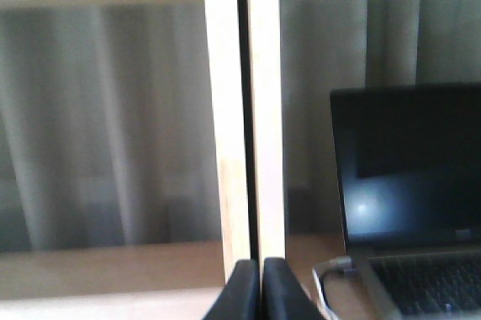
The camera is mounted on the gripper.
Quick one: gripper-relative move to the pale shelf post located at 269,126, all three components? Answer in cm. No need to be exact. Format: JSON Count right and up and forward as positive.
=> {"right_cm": 1, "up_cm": 1, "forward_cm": 16}
